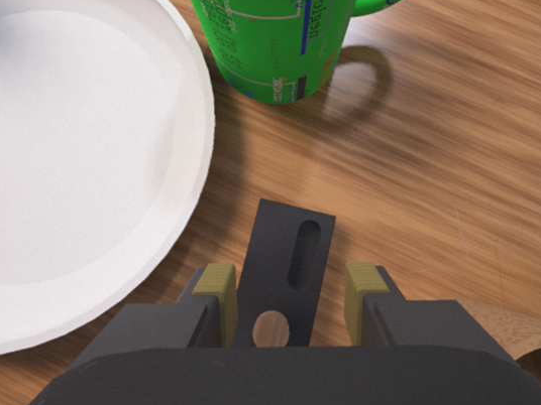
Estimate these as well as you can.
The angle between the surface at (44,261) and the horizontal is 0°.
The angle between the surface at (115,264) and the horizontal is 25°.
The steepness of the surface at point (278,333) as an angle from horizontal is 0°.
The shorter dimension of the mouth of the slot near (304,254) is 0.5 in.
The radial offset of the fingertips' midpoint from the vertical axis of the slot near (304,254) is 0.5 in.
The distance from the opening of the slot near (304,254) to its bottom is 0.3 in.
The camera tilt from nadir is 6°.
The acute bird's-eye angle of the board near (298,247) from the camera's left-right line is 76°.
